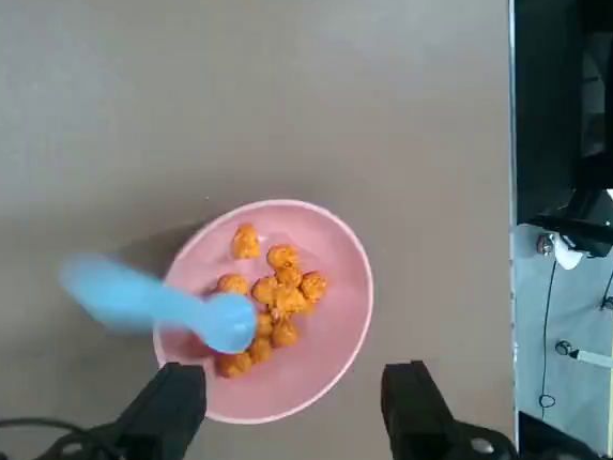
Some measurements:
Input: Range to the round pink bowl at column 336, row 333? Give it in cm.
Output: It's roughly 28.3 cm from the lens.
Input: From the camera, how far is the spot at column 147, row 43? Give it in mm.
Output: 236 mm or so.
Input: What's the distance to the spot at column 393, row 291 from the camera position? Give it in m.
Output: Roughly 0.361 m from the viewpoint.
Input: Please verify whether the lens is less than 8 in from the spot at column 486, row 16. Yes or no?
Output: No
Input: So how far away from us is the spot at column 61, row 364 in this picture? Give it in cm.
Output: I'd say 24.1 cm.
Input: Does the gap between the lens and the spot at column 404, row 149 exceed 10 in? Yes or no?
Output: Yes
